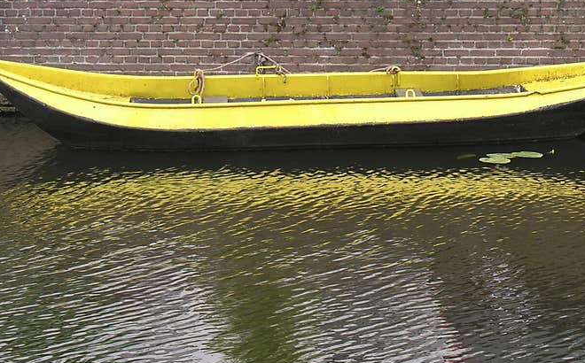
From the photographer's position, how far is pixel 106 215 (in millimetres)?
11105

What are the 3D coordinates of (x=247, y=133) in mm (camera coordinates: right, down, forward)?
(-479, -517, 13228)

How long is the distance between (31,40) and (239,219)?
574 centimetres

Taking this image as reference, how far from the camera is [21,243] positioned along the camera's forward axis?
33.8 ft

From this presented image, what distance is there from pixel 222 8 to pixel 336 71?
5.25 feet

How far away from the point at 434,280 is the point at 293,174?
11.4 ft

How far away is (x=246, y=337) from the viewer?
8.26 m

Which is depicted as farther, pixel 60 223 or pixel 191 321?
pixel 60 223

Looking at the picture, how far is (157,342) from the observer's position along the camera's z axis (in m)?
8.15

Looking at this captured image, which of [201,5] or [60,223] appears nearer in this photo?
[60,223]

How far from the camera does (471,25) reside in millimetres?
15188

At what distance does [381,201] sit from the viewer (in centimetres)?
1146

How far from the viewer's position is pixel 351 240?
10.3m

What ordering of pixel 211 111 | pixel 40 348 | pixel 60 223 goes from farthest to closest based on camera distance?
pixel 211 111, pixel 60 223, pixel 40 348

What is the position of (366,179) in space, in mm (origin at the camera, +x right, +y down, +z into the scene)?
(738, -22, 12294)

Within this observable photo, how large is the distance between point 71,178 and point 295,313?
4.55 m

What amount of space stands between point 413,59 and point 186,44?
2815mm

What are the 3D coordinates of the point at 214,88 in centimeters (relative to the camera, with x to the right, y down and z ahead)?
(-90, -108, 1442)

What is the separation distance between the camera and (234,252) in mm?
10012

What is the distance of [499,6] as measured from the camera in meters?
15.2

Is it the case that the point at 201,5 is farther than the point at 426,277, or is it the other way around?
the point at 201,5

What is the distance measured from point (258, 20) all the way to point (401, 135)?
2.91m

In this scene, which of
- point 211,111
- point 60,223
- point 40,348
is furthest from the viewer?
point 211,111
